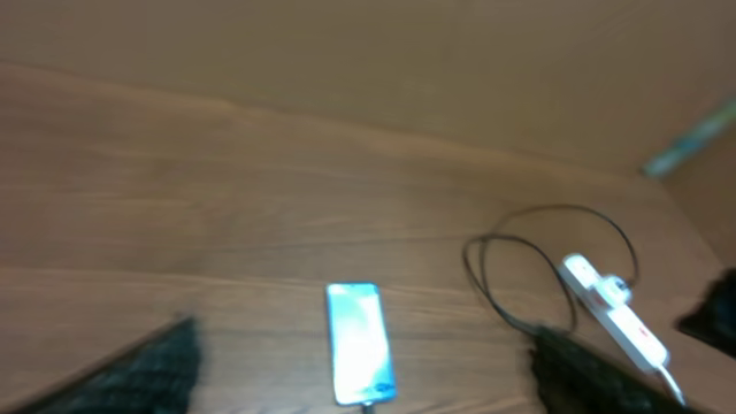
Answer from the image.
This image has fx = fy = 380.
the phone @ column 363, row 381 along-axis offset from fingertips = 25.1 cm
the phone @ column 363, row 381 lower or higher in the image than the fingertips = lower
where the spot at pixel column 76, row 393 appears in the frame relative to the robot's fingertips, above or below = below
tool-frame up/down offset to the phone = 32.6 cm down
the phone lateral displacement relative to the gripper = 0.6 cm to the left
